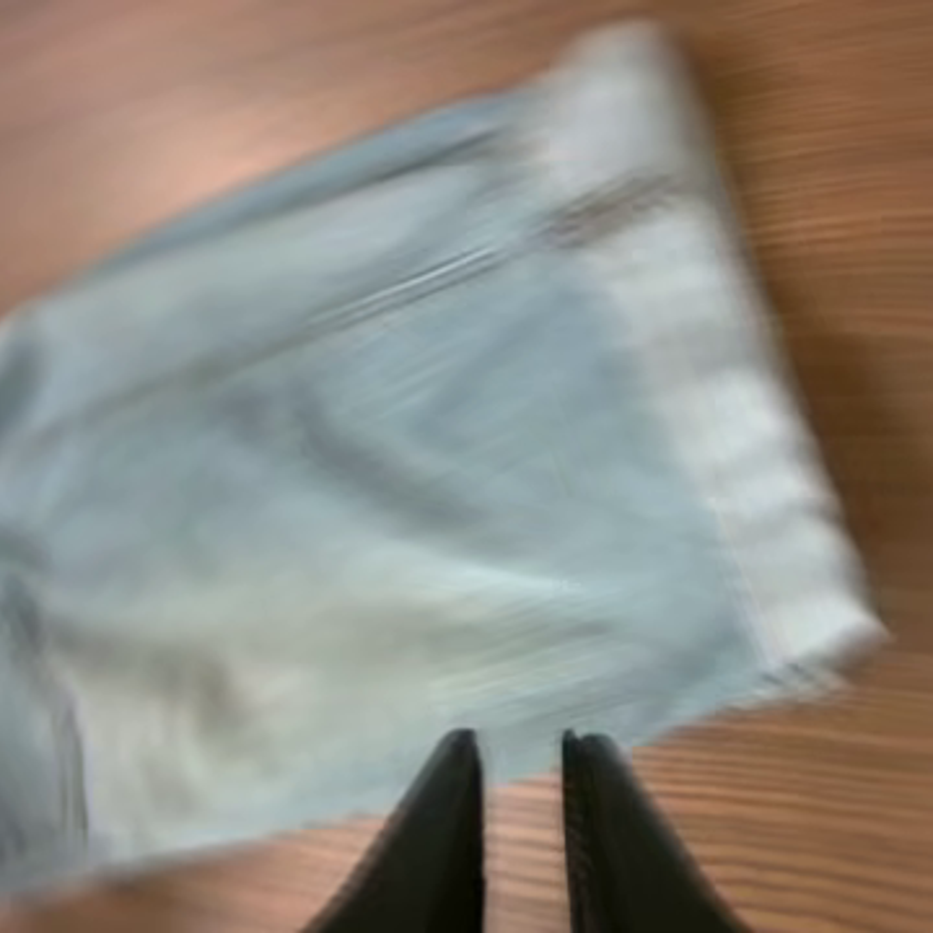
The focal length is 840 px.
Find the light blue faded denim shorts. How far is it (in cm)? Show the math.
Position in the image: (356, 488)
Edge pixels: (124, 255), (321, 818)
Size in pixels = sqrt((321 - 124)**2 + (818 - 255)**2) = 596 px
Actual size ~ 22.8 cm
Distance = focal length * actual size / size in pixels = 840 * 22.8 / 596 = 32.1 cm
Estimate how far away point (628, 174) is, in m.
0.241
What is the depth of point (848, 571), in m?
0.249
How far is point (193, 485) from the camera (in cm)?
31.8
